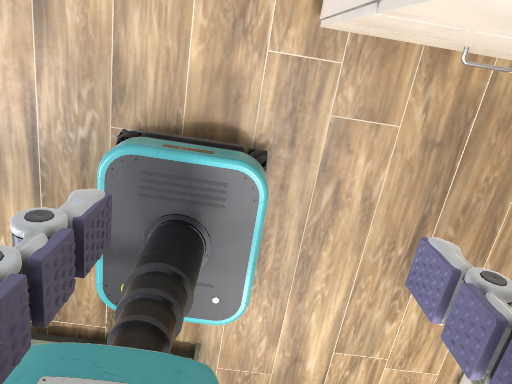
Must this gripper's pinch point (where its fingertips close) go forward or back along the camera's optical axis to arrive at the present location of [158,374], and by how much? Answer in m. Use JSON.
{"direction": "forward", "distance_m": 0.416}

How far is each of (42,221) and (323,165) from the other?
121.0 cm

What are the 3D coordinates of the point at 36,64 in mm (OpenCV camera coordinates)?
(-662, -385, 1164)

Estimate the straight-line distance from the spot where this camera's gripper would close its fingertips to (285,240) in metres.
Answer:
1.25

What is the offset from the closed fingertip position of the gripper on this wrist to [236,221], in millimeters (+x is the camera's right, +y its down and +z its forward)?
(-59, 65, 943)

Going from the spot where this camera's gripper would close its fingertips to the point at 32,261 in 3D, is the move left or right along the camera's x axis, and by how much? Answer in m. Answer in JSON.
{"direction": "left", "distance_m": 0.060}

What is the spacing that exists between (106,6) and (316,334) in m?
1.36

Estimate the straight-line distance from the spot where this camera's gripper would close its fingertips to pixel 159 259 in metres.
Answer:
0.79

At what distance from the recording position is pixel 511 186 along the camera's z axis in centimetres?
131.3

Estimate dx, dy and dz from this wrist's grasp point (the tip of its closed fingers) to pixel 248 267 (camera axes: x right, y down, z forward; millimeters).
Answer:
(-26, 206, 998)

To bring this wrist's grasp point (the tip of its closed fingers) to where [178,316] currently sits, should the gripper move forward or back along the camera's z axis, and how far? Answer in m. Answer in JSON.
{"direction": "forward", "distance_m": 0.658}

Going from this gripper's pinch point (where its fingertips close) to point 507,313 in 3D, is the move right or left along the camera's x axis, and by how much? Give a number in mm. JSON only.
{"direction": "right", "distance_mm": 66}

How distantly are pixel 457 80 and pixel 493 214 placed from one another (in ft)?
1.64

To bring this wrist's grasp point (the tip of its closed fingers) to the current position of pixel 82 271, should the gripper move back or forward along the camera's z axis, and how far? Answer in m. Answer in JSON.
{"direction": "back", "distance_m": 0.023}

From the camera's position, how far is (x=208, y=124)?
48.51 inches

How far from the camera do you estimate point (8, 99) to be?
1.20 meters

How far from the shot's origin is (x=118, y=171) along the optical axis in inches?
40.84

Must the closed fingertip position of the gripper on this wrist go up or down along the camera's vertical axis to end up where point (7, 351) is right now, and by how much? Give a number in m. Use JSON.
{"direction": "down", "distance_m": 0.017}

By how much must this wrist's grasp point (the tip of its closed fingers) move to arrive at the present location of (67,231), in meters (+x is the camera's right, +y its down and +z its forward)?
(-0.058, -0.007, -0.038)

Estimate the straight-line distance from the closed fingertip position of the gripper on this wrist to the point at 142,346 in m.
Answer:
0.63
